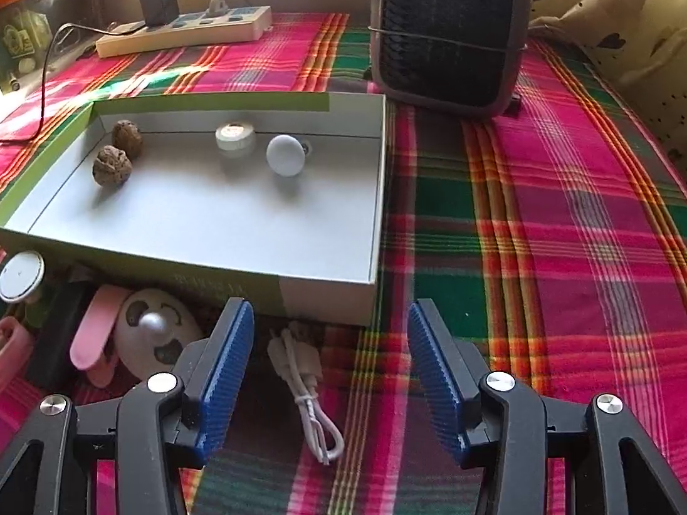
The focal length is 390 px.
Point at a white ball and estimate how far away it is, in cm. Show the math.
Location: (284, 155)
Endpoints: (279, 176), (291, 135)
Size in pixels = √((291 - 279)² + (176 - 135)²) = 43 px
Physical size ≈ 2.6 cm
Distance from the camera = focal length · physical size / size in pixels = 390 · 2.6 / 43 = 23.6 cm
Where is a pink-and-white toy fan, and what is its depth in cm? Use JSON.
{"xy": [155, 329], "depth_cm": 14.5}
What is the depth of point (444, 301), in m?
0.18
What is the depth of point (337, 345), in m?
0.16
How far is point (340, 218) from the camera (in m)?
0.21
